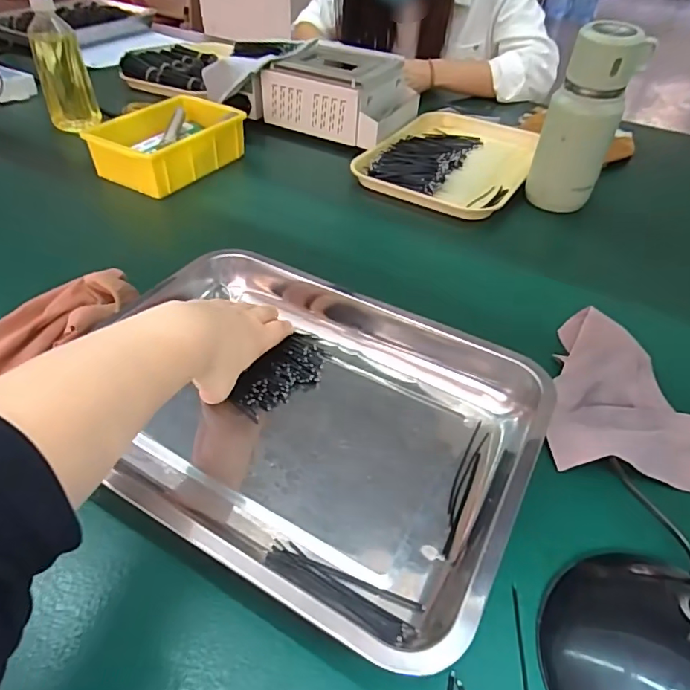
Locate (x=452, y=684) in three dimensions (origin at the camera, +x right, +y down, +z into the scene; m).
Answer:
(0.060, 0.189, 0.280)

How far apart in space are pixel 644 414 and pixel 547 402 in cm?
10.2

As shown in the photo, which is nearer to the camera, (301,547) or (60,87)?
(301,547)

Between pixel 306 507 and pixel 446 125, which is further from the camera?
pixel 446 125

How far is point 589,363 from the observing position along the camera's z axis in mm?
452

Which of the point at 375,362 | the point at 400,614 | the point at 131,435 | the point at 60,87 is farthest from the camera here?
the point at 60,87

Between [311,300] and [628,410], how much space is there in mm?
307

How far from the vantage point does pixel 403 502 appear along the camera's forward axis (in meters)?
0.360

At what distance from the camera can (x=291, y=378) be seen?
17.03 inches

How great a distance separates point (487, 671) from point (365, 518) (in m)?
0.112

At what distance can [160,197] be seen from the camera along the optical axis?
672mm

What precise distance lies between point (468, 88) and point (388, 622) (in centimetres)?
96.6

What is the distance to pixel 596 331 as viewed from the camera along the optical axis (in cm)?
46.4

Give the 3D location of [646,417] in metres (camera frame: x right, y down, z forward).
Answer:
(0.248, 0.060, 0.417)

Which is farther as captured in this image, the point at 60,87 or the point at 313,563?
the point at 60,87

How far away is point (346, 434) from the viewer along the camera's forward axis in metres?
0.403

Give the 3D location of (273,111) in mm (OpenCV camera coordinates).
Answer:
(-118, -387, 828)

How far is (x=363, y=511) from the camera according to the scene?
1.166ft

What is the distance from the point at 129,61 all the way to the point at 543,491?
105.4cm

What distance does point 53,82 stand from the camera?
0.769m

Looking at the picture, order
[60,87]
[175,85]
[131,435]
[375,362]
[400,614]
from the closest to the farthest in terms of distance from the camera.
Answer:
[131,435]
[400,614]
[375,362]
[60,87]
[175,85]

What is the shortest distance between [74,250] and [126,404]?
2.754 feet

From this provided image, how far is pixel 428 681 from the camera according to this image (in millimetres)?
282
